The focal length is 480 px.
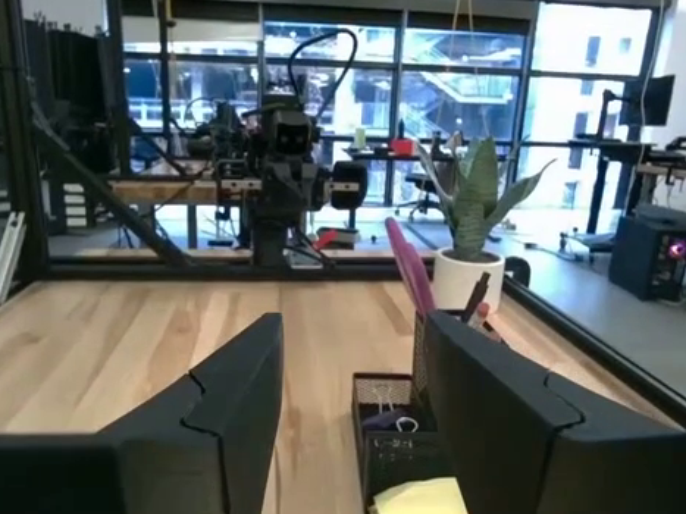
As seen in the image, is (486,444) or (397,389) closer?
(486,444)

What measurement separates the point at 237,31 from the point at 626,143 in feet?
9.243

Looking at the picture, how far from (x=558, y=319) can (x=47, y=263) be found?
71.9 centimetres

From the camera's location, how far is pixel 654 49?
162.16 inches

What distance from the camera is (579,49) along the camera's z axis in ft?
13.354

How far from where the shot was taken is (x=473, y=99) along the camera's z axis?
408.0 cm

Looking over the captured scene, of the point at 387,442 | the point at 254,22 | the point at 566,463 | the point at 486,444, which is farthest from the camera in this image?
the point at 254,22

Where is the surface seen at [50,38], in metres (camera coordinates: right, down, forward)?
(-1.734, -1.295, 2.725)

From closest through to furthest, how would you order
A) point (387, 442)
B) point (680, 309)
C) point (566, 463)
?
point (566, 463) → point (387, 442) → point (680, 309)

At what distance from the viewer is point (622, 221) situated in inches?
128.07

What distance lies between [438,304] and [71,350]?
46.6cm

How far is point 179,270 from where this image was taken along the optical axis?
724mm

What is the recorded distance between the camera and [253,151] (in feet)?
1.946

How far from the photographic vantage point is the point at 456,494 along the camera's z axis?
32.2cm

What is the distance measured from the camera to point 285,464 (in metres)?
0.366

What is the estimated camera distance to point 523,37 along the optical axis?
4022 millimetres

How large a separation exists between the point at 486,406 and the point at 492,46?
4477 mm

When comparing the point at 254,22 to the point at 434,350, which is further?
the point at 254,22

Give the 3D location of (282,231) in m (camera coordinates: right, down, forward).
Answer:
(-0.093, -0.039, 0.730)

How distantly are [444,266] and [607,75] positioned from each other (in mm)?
4295

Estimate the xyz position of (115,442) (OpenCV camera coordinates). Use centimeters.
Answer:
(-1.7, 1.4, 3.4)

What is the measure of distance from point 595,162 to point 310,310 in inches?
153.53

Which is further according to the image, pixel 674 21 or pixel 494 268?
pixel 674 21
